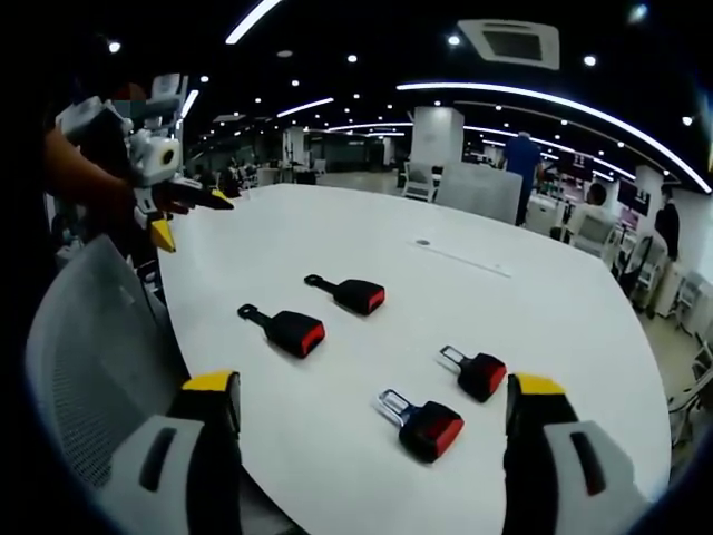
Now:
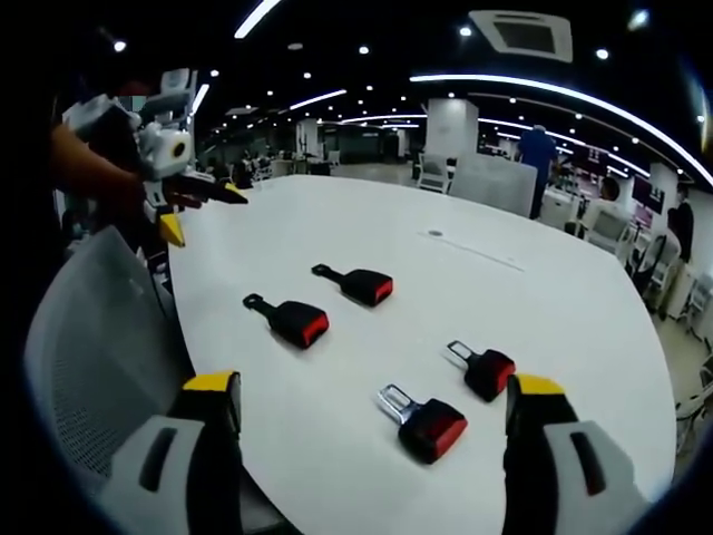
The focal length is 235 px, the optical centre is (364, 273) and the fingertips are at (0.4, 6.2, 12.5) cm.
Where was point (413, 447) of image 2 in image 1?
[414, 447]
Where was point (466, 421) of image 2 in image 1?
[462, 422]
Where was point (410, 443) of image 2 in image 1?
[411, 443]
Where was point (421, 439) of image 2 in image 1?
[421, 440]
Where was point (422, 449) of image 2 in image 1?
[423, 449]
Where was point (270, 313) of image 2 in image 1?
[265, 323]
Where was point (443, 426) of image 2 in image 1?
[442, 426]
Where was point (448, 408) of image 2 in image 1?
[446, 410]
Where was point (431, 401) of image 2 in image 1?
[429, 404]
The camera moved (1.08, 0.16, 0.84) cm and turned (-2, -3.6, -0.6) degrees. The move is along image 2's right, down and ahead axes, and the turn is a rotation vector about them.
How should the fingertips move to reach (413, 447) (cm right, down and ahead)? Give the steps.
In image 1: (414, 447)
Lens distortion: large, but it has little effect on this depth
Without the rotation = (414, 447) rotated by (2, 3.6, 0.6) degrees = (426, 438)
Disparity in x = 426 - 413 = 13 px
Pixels from centre = 426 - 364 = 62 px
Depth = (focal length * move right - pixels from centre * move ahead) / disparity = (235 * 1.08 - 62 * 0.84) / 13 = (253.8 - 52.08) / 13 = 201.72 / 13 = 15.5 cm
Right of the camera ≈ 4.2 cm
Down from the camera ≈ 14.6 cm
Offset = (right, down, depth) - fingertips = (4.2, 14.6, 15.5) - (0.4, 6.2, 12.5) = (3.8, 8.4, 3.0) cm
Between the fingers? no
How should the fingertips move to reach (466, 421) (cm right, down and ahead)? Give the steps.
In image 1: (462, 422)
Lens distortion: large, but it has little effect on this depth
Without the rotation = (462, 422) rotated by (2, 3.6, 0.6) degrees = (476, 416)
Disparity in x = 476 - 466 = 10 px
Pixels from centre = 476 - 364 = 112 px
Depth = (focal length * move right - pixels from centre * move ahead) / disparity = (235 * 1.08 - 112 * 0.84) / 10 = (253.8 - 94.08) / 10 = 159.72 / 10 = 16.0 cm
Right of the camera ≈ 8.8 cm
Down from the camera ≈ 12.8 cm
Offset = (right, down, depth) - fingertips = (8.8, 12.8, 16.0) - (0.4, 6.2, 12.5) = (8.4, 6.6, 3.5) cm
Between the fingers? no
